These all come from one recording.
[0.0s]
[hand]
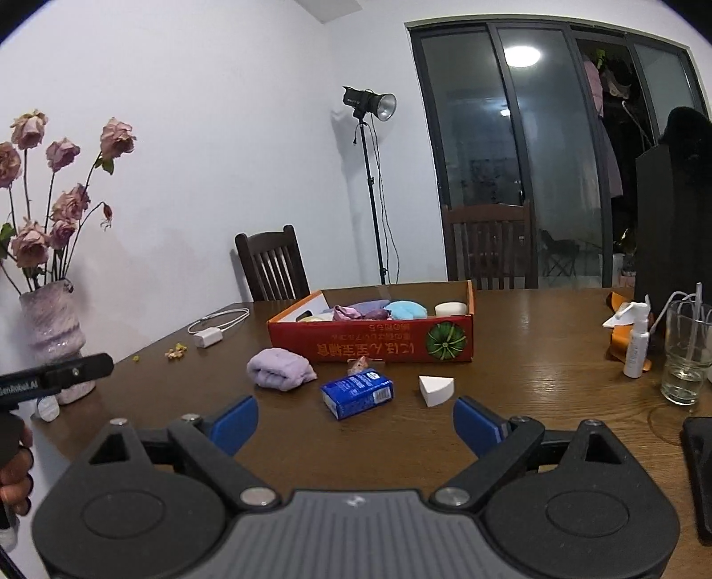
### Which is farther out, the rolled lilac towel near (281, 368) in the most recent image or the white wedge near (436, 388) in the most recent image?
rolled lilac towel

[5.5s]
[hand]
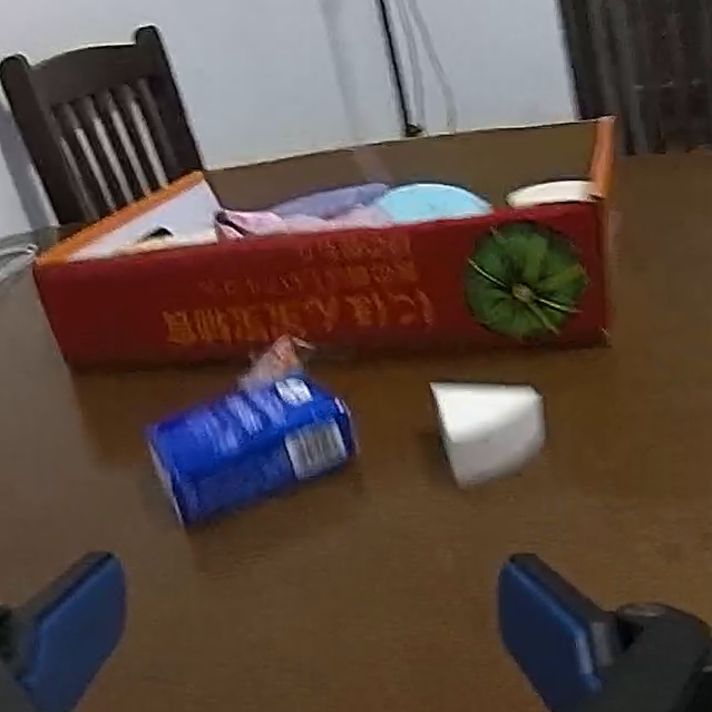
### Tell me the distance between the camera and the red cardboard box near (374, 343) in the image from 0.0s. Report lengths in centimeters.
47.8

